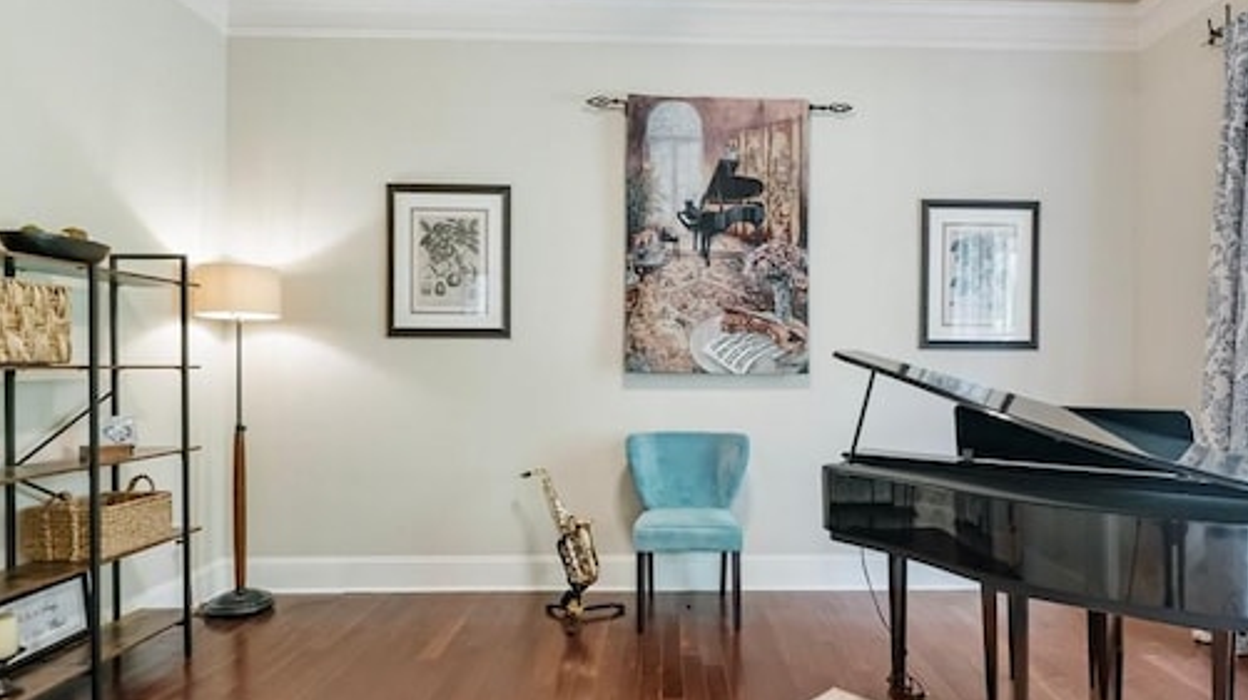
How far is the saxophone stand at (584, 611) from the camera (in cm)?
337.1
